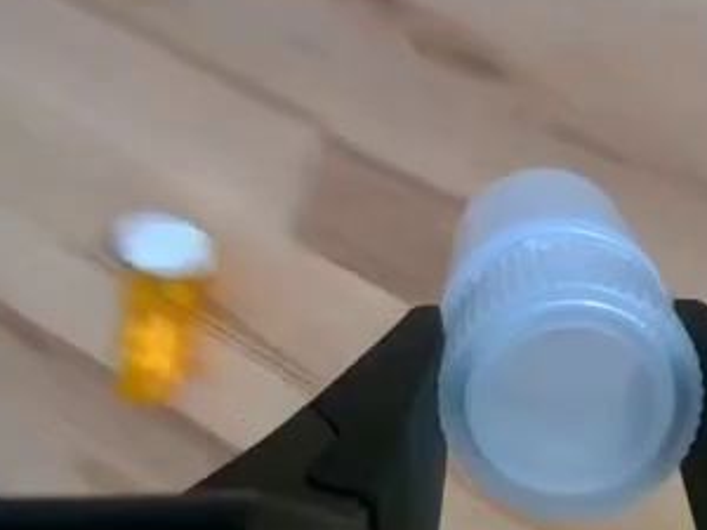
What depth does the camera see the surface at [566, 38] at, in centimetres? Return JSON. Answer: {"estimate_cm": 20.2}
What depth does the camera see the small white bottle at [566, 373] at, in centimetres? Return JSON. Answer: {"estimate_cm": 8.5}
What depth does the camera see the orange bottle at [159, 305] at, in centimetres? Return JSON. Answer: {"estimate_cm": 28.6}
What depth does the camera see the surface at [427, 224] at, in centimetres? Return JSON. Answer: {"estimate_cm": 23.8}
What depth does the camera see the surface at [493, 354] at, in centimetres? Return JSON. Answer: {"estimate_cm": 8.5}
